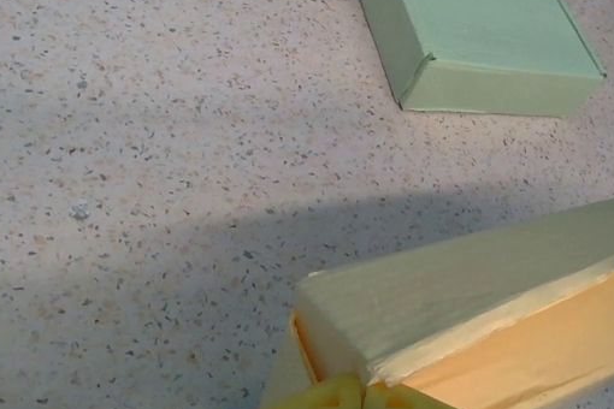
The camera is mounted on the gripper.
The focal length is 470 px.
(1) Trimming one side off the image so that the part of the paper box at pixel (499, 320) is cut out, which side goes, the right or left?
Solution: Right.
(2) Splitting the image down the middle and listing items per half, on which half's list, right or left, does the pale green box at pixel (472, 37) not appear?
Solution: Left.
